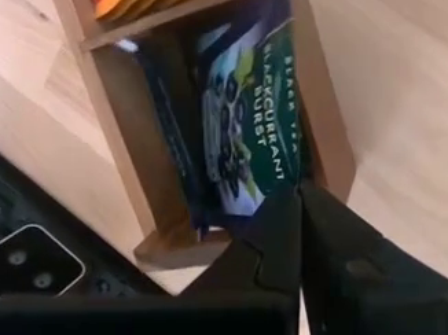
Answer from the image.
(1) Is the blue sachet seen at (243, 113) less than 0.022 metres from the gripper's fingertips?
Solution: no
